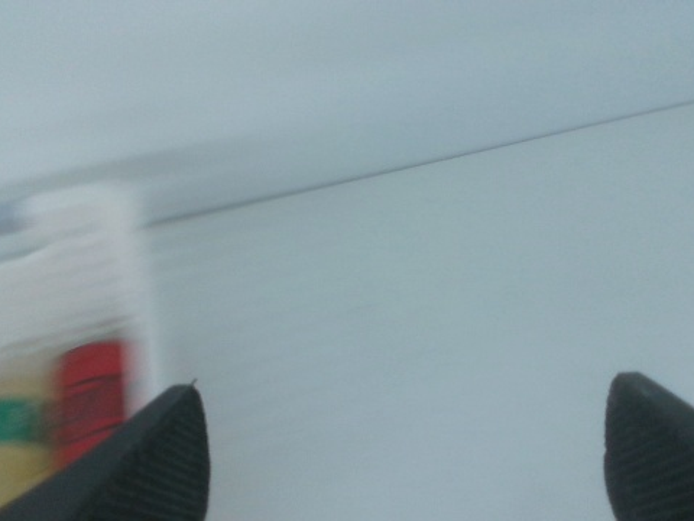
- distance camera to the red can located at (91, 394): 419 millimetres.
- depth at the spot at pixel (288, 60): 432 millimetres.
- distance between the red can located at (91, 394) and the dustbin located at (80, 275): 74 millimetres.
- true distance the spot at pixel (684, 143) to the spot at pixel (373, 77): 295 millimetres.
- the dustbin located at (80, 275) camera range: 411 millimetres.
